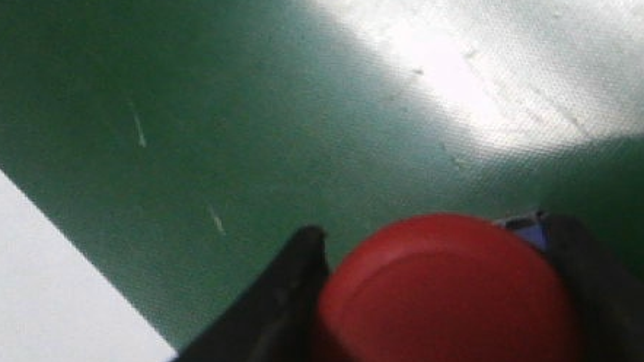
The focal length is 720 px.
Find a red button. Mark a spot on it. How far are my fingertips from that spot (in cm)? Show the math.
Where the fingertips would meet: at (449, 281), depth ≈ 11.7 cm
Red button: at (446, 337), depth ≈ 9.1 cm
Forward = object depth − fingertip depth = 9.1 − 11.7 = -2.6 cm
Right of the fingertips ≈ -0.1 cm
Down from the fingertips ≈ 0.0 cm
Distance = √(forward² + right² + down²) = √((-2.6)² + (-0.1)² + 0.0²) = 2.6 cm
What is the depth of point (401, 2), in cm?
18.2
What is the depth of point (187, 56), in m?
0.190
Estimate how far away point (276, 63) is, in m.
0.186
